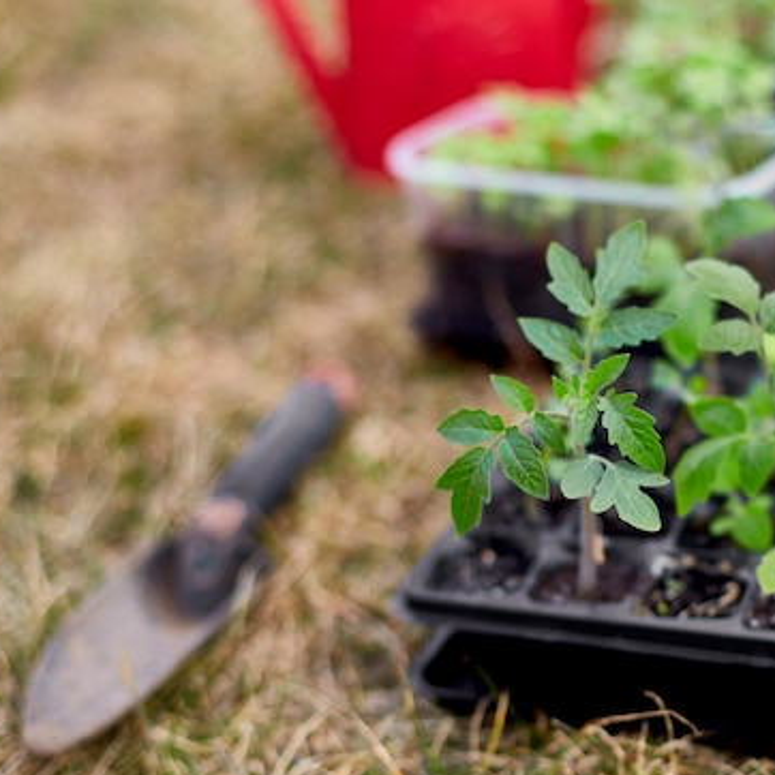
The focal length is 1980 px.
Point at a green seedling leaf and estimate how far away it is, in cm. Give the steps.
Position in the image: (619, 264)
Edges: (602, 305), (639, 221)
Span in the image = sqrt((639 - 602)^2 + (305 - 221)^2) = 92 px
Actual span: about 3.2 cm
Depth = focal length * actual span / span in the image = 1980 * 3.2 / 92 = 68.9 cm
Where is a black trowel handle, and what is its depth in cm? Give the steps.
Position in the image: (257, 489)
Edges: (178, 604), (339, 369)
Span in the image = sqrt((339 - 178)^2 + (604 - 369)^2) = 285 px
Actual span: about 13.2 cm
Depth = focal length * actual span / span in the image = 1980 * 13.2 / 285 = 91.7 cm
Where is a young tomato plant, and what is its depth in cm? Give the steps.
Position in the image: (570, 407)
Edges: (579, 591), (626, 228)
Span in the image = sqrt((626 - 579)^2 + (591 - 228)^2) = 366 px
Actual span: about 12.3 cm
Depth = focal length * actual span / span in the image = 1980 * 12.3 / 366 = 66.5 cm
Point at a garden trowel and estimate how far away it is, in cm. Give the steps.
Position in the image: (176, 579)
Edges: (31, 750), (347, 373)
Span in the image = sqrt((347 - 31)^2 + (750 - 373)^2) = 492 px
Actual span: about 21.5 cm
Depth = focal length * actual span / span in the image = 1980 * 21.5 / 492 = 86.5 cm
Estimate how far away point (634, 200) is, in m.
0.938
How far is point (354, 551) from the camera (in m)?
0.905
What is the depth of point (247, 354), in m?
1.074
